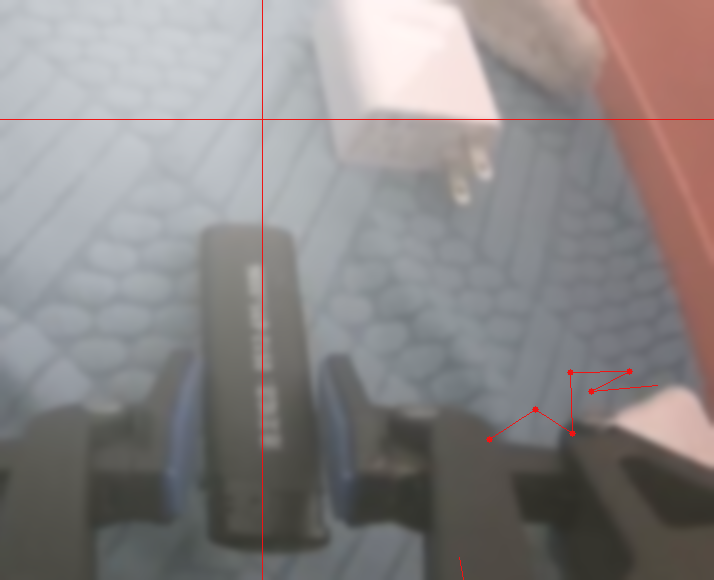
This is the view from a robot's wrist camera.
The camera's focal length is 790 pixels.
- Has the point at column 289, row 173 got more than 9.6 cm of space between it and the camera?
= Yes.
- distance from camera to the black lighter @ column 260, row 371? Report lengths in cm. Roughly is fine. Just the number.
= 17
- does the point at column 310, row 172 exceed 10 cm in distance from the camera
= Yes.
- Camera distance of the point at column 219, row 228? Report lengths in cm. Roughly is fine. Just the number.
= 19
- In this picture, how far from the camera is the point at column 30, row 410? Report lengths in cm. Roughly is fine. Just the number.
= 17
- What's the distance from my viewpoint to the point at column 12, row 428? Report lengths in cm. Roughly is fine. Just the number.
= 17
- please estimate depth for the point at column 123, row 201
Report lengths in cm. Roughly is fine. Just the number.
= 21
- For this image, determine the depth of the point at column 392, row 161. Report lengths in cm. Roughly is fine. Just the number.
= 26
